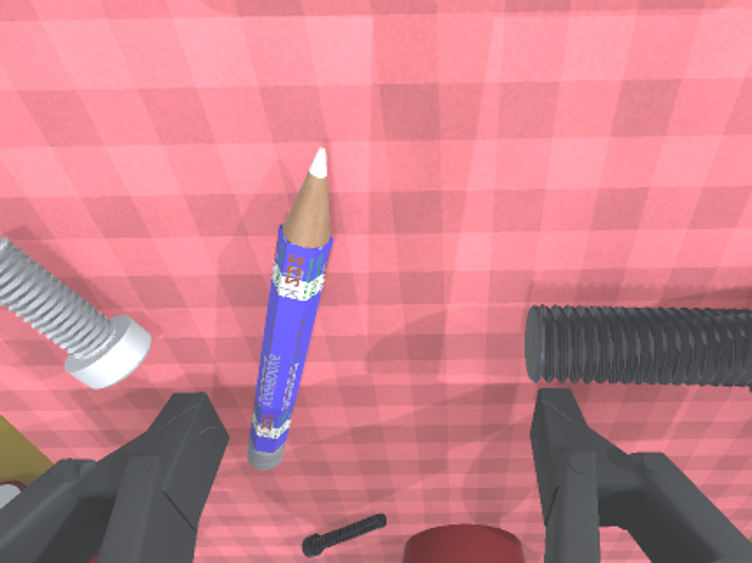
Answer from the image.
Looking at the image, how far left or right of the fingertips is the bolt at [70, 320]? (in cm) No need to be exact. Answer in JSON. Use signs: + is right.
=> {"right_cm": -6}
Quick sanity check: is the bolt at [341, 534] closer than 20 cm to the end effector tips? Answer in JSON.
=> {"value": true}
How far apart are the fingertips and the surface at [436, 18]? (in cm) No need to be exact. Answer in JSON.
=> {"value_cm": 9}
Is the fingertip distance to the pencil at [291, 315] shorter than 2 cm? Answer in JSON.
=> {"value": false}
Is the gripper's aim off the surface at [336, 184] by no more than 3 cm? Answer in JSON.
=> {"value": false}
